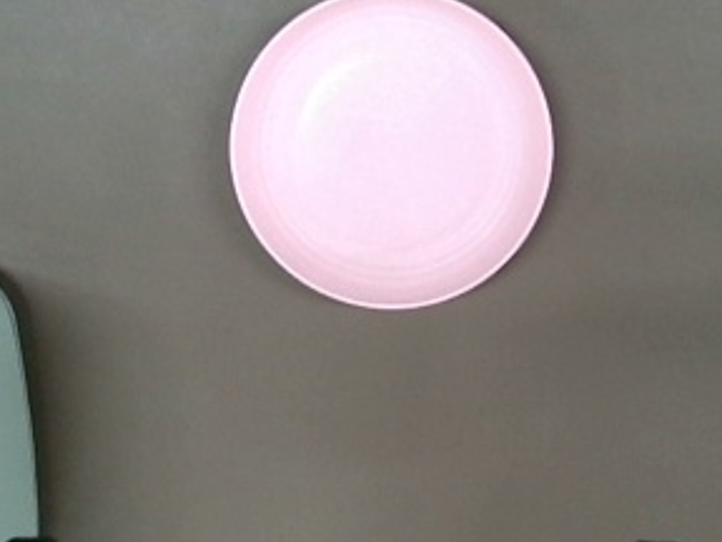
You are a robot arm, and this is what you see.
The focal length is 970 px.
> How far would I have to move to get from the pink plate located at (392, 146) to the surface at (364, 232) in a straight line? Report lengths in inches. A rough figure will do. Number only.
2
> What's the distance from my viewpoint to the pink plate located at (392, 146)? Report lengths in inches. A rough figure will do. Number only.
24
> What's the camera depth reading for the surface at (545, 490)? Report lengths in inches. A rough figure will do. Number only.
26
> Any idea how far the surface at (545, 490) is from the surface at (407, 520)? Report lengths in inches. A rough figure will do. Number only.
4
